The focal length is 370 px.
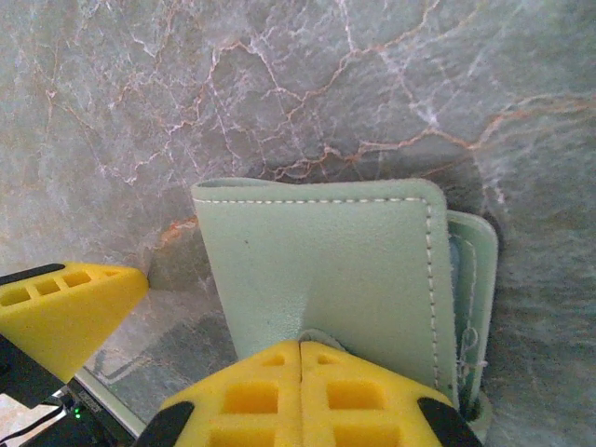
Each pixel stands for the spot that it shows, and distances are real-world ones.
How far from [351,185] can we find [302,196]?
12mm

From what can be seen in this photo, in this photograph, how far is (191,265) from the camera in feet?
0.49

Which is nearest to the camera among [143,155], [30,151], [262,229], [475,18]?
[475,18]

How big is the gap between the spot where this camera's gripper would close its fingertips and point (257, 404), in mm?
23

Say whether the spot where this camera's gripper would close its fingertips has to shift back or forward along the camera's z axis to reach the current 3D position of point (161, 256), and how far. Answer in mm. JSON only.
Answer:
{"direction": "forward", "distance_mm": 72}

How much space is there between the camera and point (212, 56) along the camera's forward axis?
0.10 m

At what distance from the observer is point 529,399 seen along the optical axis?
3.05 inches

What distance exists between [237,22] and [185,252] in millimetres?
91

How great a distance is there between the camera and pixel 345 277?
0.08m

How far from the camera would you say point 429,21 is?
0.213 feet

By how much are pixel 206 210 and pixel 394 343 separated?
5.9cm

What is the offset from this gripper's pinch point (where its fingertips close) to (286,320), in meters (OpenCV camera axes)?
(-0.005, -0.008, 0.006)

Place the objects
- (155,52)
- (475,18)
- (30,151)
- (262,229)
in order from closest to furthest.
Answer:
(475,18) → (262,229) → (155,52) → (30,151)

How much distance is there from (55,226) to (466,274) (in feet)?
0.91

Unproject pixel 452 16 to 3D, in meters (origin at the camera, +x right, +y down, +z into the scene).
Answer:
(0.026, -0.035, 0.063)

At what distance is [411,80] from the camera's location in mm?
71

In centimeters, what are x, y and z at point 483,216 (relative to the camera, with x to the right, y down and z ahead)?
(3.5, -0.1, 7.1)

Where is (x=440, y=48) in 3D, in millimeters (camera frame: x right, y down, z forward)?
(25, -31, 65)

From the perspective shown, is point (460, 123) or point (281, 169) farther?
point (281, 169)

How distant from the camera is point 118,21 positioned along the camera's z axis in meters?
0.12

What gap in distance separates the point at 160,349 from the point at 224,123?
0.506 ft

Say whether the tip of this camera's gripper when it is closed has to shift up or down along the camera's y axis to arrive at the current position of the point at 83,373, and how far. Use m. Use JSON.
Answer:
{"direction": "down", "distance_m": 0.133}

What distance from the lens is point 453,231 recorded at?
0.07 m

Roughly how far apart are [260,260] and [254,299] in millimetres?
15

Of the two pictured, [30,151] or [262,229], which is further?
[30,151]

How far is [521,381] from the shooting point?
77 mm

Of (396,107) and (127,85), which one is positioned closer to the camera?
(396,107)
